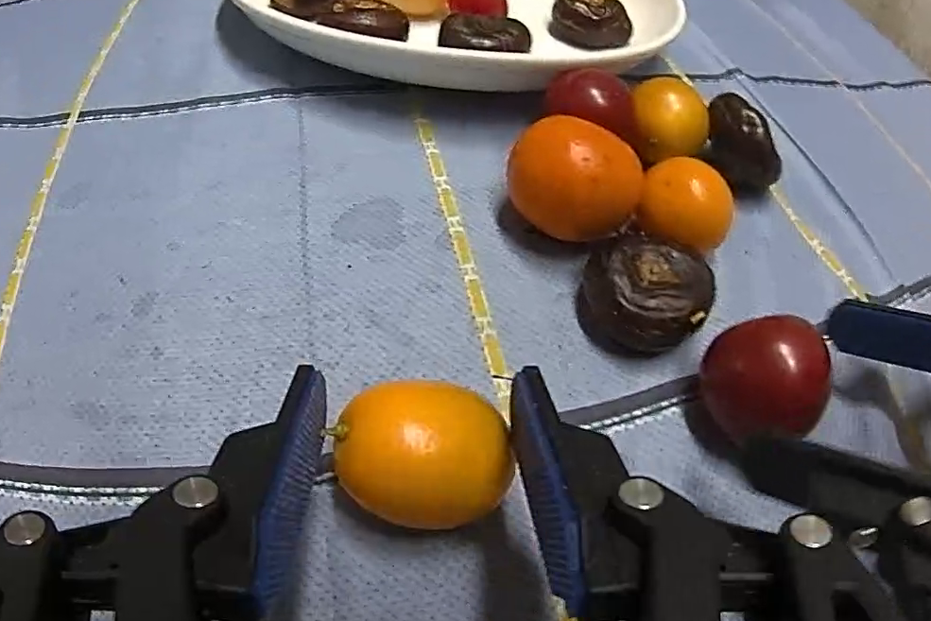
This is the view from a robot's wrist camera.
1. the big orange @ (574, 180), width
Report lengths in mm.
44 millimetres
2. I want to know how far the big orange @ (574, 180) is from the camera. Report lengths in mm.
169 millimetres
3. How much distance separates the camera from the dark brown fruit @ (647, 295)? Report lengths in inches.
6.3 inches
